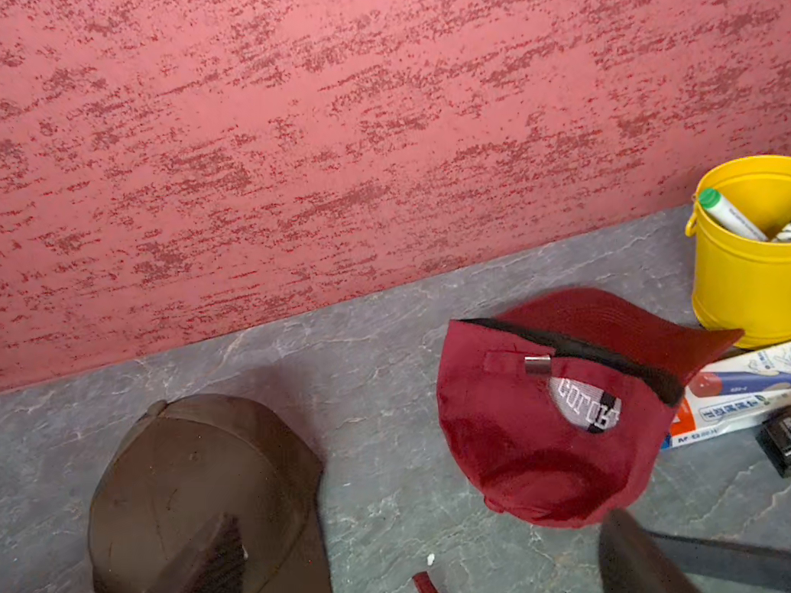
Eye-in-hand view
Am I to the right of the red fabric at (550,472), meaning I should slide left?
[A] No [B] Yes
A
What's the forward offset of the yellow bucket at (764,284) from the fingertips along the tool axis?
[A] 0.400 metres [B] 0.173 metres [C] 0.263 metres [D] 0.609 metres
C
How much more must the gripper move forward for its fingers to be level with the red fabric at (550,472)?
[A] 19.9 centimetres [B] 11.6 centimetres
A
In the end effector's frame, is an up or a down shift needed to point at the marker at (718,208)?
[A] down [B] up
A
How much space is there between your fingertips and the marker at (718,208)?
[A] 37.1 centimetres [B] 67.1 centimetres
A
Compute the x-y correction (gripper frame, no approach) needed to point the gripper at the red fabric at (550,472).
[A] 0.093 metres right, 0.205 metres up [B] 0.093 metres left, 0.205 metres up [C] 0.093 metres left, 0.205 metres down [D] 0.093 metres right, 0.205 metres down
D
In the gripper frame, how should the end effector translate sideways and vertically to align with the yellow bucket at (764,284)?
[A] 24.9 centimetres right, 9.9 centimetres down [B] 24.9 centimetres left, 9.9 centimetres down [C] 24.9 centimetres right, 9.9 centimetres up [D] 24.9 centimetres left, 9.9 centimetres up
A
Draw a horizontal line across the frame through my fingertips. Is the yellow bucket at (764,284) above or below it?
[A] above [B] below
A
